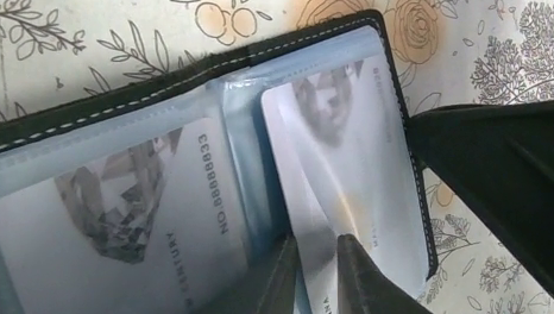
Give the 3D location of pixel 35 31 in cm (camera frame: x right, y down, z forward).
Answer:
(-5.2, -2.7, 11.6)

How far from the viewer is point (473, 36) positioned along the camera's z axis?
21.4 centimetres

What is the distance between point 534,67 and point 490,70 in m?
0.042

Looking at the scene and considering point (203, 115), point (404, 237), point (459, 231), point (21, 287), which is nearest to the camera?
point (21, 287)

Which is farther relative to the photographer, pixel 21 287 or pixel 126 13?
pixel 126 13

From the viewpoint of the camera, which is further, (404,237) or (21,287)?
(404,237)

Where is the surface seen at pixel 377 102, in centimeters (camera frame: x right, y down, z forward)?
(3.3, -1.8, 16.7)

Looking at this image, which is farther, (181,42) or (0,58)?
(181,42)

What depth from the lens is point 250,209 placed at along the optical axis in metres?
0.137

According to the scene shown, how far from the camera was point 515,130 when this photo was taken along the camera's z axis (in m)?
0.153

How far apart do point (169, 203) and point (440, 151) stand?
0.304ft

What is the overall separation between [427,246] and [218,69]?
0.108 m

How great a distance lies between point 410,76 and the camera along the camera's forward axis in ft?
0.625

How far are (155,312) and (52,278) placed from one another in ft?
0.084

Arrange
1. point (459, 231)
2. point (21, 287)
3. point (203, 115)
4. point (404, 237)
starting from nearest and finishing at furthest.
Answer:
point (21, 287) < point (203, 115) < point (404, 237) < point (459, 231)

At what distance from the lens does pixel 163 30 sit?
0.436ft

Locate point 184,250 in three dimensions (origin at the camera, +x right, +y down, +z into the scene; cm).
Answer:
(-2.2, 2.3, 12.5)

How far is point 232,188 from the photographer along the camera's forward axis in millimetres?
133

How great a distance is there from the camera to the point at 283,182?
0.463ft

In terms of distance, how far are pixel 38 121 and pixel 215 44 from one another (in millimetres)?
50

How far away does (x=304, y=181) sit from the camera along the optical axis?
14.6 centimetres

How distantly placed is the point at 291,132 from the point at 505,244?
7.2 cm

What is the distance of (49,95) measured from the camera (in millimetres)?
118
